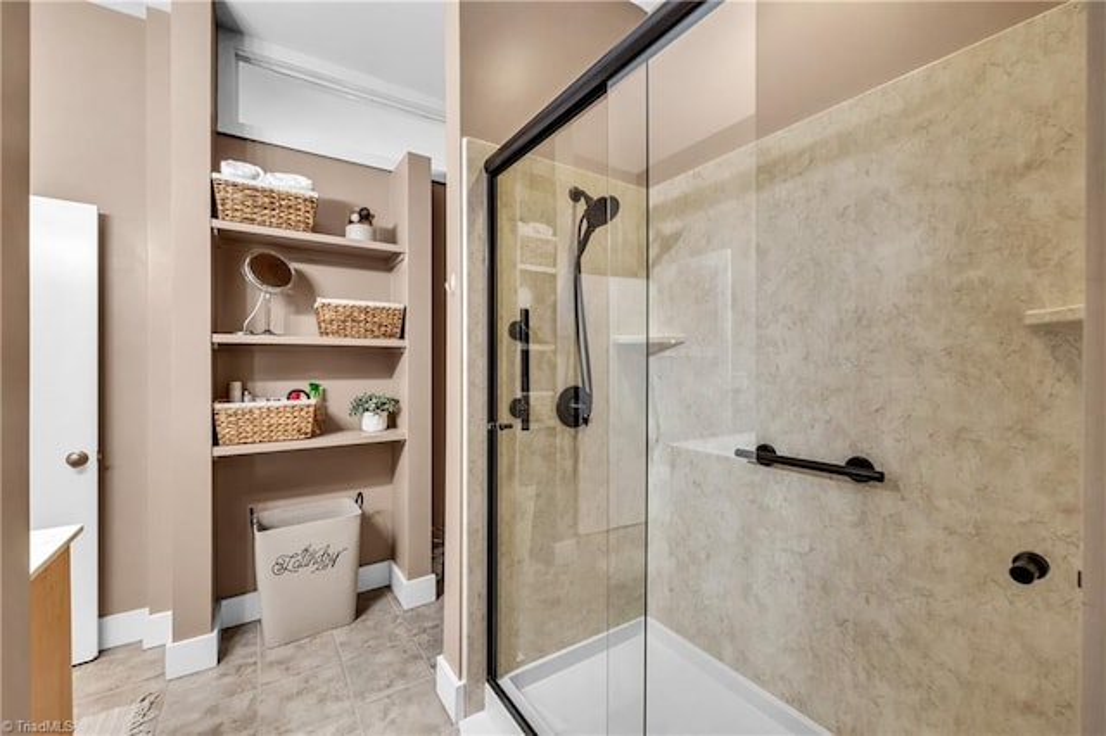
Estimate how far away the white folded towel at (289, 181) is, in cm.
214.6
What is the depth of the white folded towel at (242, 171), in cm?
200.0
